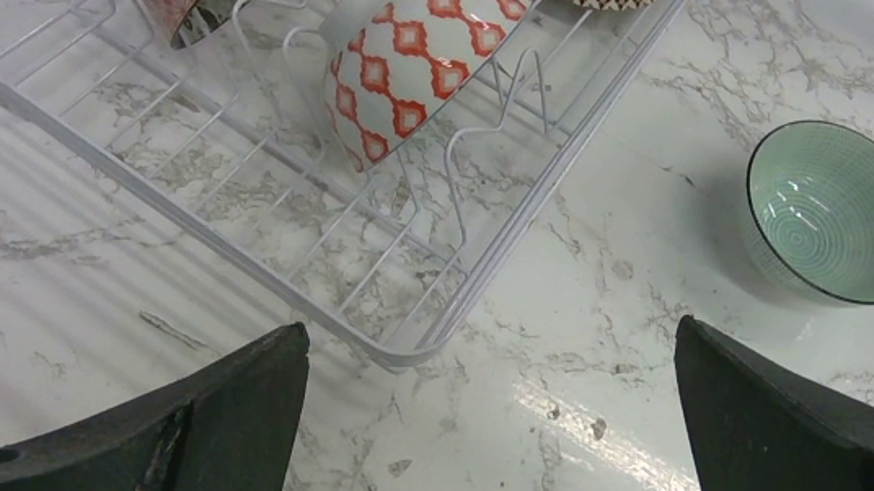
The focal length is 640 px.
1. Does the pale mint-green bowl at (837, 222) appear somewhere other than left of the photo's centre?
Yes
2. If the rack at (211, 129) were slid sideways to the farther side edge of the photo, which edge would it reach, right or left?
Right
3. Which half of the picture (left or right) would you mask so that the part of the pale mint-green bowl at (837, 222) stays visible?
Left
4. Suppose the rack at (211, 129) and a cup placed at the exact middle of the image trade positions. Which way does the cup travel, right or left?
Left
